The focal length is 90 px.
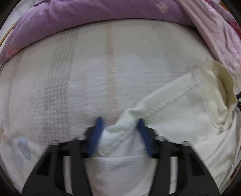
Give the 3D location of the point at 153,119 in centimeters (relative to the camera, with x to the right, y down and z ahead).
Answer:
(3.8, 2.6, 10.1)

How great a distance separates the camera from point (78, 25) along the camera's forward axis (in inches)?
5.44

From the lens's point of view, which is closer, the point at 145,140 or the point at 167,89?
the point at 145,140

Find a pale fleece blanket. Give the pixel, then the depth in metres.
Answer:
(75,75), 0.108 metres

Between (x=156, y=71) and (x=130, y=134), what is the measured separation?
3.26 inches

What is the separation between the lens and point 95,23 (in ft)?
0.450

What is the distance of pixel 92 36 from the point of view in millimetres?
126

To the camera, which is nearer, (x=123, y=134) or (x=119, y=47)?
(x=123, y=134)

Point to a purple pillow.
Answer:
[90,18]

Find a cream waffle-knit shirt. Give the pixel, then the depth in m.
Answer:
(188, 108), 0.101 m

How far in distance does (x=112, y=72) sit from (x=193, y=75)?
12.8cm

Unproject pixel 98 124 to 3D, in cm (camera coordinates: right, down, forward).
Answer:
(-2.2, 2.7, 8.8)

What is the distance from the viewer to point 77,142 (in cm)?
6.6

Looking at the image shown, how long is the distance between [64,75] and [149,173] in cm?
16.6

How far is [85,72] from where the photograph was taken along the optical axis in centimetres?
10.9

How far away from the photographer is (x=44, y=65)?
4.54 inches

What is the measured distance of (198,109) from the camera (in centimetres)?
9.9

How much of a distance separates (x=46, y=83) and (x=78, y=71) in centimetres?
5.8

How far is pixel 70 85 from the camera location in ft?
0.343
